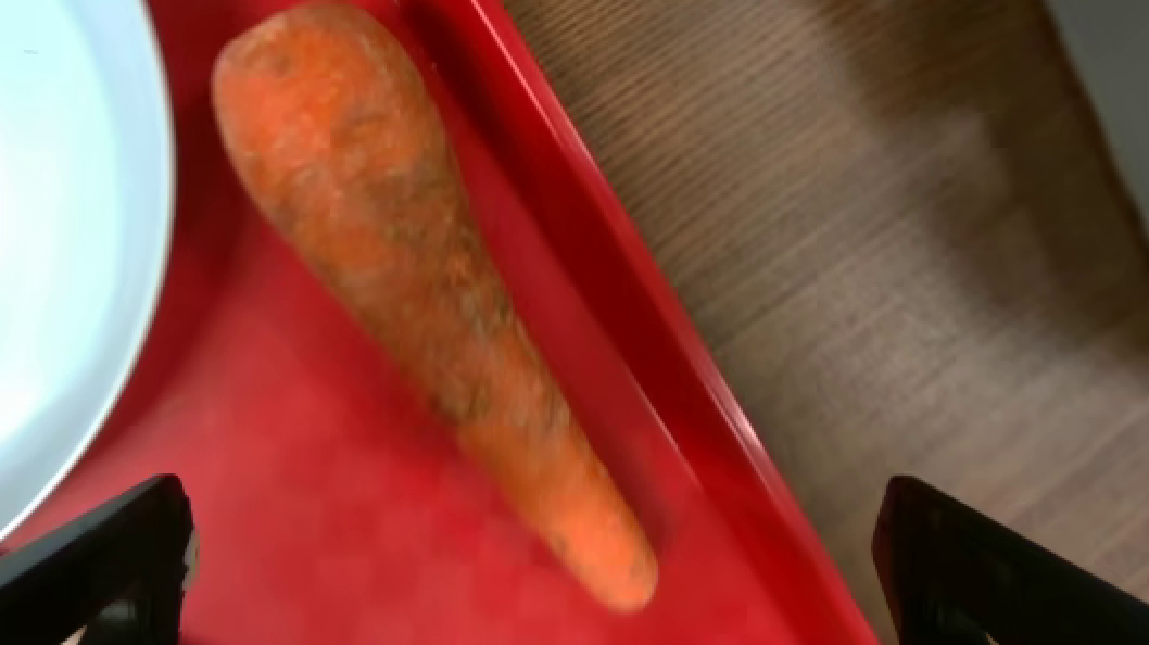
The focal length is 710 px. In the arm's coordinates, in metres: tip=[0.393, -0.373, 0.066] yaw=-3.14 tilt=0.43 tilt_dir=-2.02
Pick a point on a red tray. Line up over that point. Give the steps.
Red tray: pixel (372, 554)
Where the gripper would land: (491, 421)
Gap right in the image ≈ -0.023 m
Gap up in the image ≈ -0.039 m
Image right, in the arm's axes = (cos(yaw), sin(yaw)) = (cos(-3.14), sin(-3.14)) = (-1.000, -0.002)
Image up, in the arm's axes = (-sin(yaw), cos(yaw)) = (0.002, -1.000)
Move = gap right * image right + gap up * image up = -0.023 * (-1.000, -0.002) + (-0.039) * (0.002, -1.000) = (0.023, 0.039) m
Target = tip + move = (0.393, -0.373) + (0.023, 0.039) = (0.416, -0.334) m
Distance to move = sqrt(0.023^2 + 0.039^2) = 0.045 m
Lined up before moving (within 0.02 m)? 0.045 >= 0.02, so no
